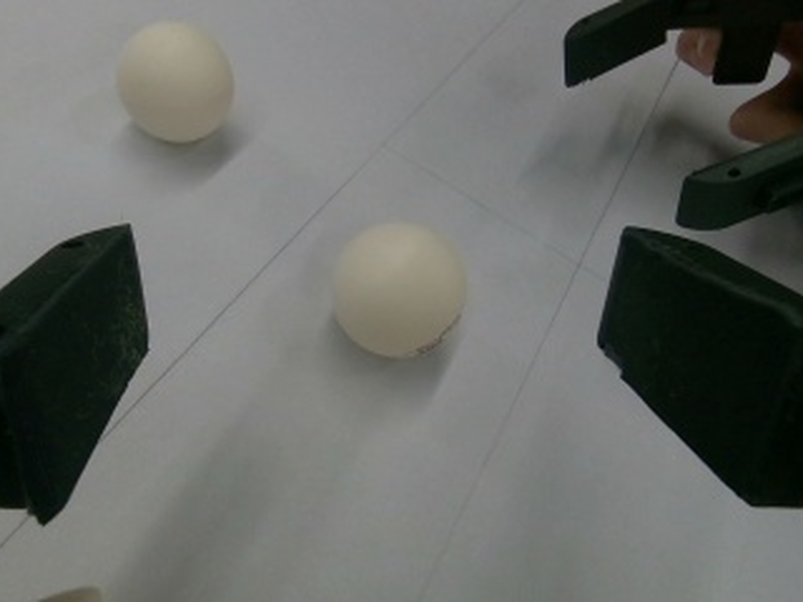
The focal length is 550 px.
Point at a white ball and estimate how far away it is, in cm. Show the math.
Position in the image: (174, 71)
Edge pixels: (119, 82), (232, 82)
Apparent size = 232 - 119 = 113 px
Physical size ≈ 3.7 cm
Depth = focal length * physical size / apparent size = 550 * 3.7 / 113 = 18.0 cm
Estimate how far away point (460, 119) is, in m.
0.247
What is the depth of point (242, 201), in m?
0.196
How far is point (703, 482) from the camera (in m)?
0.172
